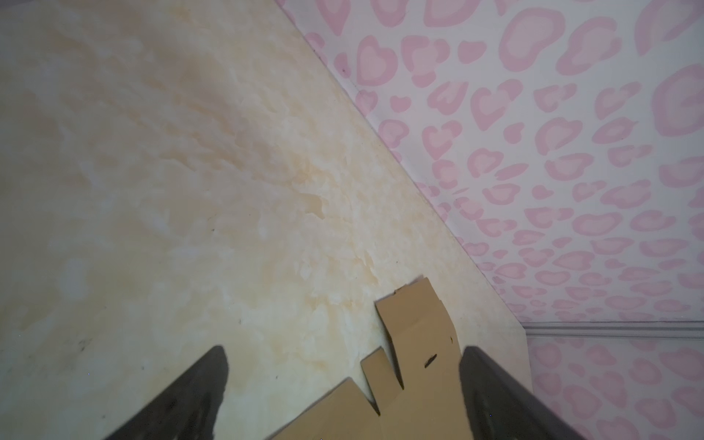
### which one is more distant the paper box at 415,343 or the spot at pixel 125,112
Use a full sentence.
Between the paper box at 415,343 and the spot at pixel 125,112, the more distant from the lens is the paper box at 415,343.

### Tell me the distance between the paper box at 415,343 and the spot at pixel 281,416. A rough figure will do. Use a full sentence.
Taking depth into account, the paper box at 415,343 and the spot at pixel 281,416 are 21 centimetres apart.

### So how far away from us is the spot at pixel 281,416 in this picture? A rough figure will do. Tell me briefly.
The depth of the spot at pixel 281,416 is 22 centimetres.

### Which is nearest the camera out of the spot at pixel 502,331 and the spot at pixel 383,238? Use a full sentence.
Out of the spot at pixel 502,331 and the spot at pixel 383,238, closest to the camera is the spot at pixel 383,238.

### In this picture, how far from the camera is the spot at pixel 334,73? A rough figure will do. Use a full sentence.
The range from the camera to the spot at pixel 334,73 is 43 centimetres.

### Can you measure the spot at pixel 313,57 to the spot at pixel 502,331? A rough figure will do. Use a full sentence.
A straight line from the spot at pixel 313,57 to the spot at pixel 502,331 would be 74 centimetres long.

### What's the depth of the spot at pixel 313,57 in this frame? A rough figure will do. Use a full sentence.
In this image, the depth of the spot at pixel 313,57 is roughly 39 centimetres.

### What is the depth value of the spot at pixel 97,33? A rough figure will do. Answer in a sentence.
The distance between the camera and the spot at pixel 97,33 comes out to 20 centimetres.

